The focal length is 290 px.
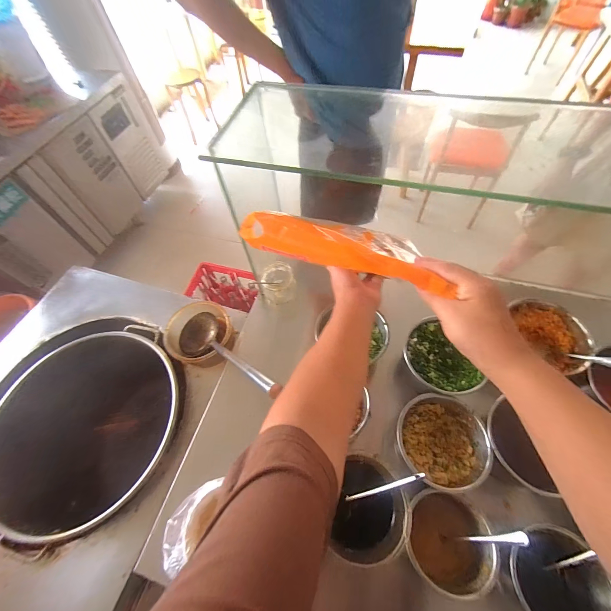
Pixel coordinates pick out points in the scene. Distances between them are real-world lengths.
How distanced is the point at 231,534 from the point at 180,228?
2.072m

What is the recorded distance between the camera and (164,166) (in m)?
1.954

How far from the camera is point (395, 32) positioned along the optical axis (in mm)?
645

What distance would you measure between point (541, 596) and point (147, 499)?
2.345 feet

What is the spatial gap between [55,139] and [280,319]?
4.760ft

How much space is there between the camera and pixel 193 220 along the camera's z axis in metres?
1.993

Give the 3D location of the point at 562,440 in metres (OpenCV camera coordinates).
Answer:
(0.201, 0.105, 0.225)

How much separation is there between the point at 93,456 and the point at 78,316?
391 millimetres

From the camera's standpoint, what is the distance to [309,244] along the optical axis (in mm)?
339

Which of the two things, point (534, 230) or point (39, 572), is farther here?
point (534, 230)

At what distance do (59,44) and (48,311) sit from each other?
5.605 feet

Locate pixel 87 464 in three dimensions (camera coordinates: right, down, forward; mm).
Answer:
(-591, 430, 779)

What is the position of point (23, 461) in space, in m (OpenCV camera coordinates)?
(-0.655, 0.363, 0.667)

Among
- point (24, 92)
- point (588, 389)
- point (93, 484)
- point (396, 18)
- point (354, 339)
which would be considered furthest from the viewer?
point (24, 92)

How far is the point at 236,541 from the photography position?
0.188 metres

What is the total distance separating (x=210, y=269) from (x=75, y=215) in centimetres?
94.0

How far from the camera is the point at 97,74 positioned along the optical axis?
154.1cm

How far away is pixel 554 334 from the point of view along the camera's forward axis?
57.7 centimetres

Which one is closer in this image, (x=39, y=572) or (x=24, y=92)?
(x=39, y=572)

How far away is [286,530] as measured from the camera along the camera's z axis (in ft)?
0.653

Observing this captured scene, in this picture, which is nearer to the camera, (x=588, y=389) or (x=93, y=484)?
(x=588, y=389)

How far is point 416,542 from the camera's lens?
52.9 cm

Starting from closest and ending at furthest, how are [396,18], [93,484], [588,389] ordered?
[588,389] → [396,18] → [93,484]
